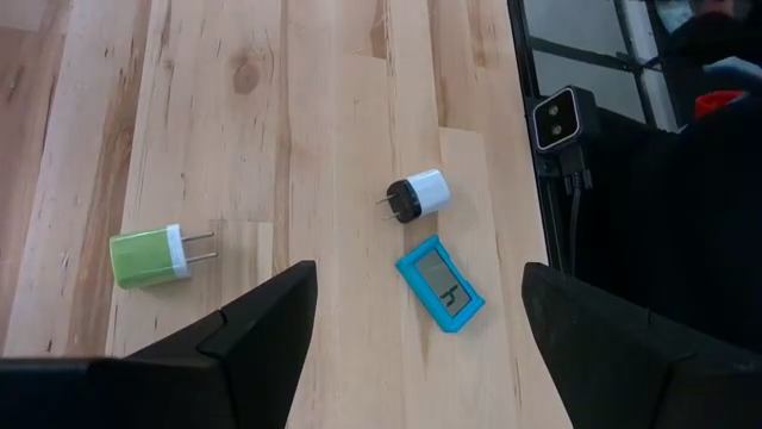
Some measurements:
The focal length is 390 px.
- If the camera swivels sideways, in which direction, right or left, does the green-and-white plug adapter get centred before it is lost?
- Left
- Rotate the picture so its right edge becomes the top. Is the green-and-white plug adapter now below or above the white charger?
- Below
